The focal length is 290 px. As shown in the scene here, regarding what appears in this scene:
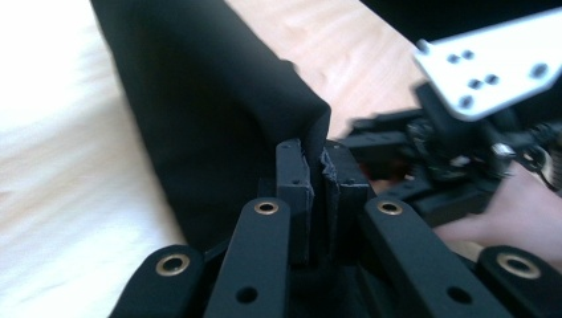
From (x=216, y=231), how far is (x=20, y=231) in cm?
10.7

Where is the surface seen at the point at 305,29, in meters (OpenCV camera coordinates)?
(0.033, -0.163, 0.362)

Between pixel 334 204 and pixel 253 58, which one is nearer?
pixel 334 204

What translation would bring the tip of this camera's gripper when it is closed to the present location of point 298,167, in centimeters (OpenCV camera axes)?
(-0.5, -0.4, -2.1)

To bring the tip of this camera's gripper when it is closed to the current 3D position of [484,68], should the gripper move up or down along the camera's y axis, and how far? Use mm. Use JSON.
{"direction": "up", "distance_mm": 51}

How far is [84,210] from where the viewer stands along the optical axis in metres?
0.174

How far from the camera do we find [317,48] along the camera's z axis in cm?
35.0

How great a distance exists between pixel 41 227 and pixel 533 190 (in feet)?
0.938

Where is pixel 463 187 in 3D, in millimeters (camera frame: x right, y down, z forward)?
(103, 16, 160)

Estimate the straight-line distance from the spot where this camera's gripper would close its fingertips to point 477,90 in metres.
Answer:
0.090

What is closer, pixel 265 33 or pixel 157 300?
pixel 157 300

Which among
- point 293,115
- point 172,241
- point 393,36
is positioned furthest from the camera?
point 393,36

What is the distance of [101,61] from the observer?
23.2 centimetres

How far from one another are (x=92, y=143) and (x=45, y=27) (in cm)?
11.8

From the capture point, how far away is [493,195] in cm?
15.3

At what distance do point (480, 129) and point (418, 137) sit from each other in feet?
0.152

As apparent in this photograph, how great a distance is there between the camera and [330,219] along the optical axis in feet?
0.286

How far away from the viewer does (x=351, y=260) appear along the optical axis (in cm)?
8.7

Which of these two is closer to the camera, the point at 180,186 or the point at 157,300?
the point at 157,300

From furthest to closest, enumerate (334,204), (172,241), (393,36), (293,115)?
(393,36) → (172,241) → (293,115) → (334,204)

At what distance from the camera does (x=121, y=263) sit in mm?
167

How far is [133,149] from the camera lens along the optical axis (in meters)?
0.204

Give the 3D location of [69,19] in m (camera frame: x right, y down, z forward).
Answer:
(-0.178, -0.118, 0.241)

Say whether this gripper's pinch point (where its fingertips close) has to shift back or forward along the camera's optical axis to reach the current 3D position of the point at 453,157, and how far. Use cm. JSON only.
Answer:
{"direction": "forward", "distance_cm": 4.9}

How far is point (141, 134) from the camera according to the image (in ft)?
0.683

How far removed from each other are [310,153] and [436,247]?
62 millimetres

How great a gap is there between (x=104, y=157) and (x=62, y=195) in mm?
34
